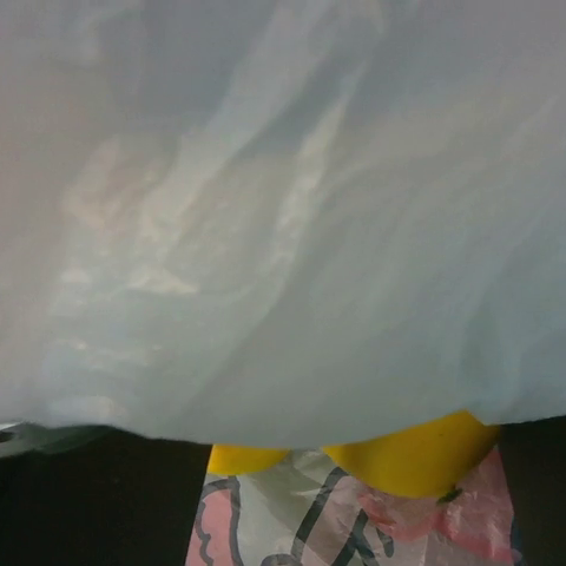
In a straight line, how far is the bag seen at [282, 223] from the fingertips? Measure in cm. 9.1
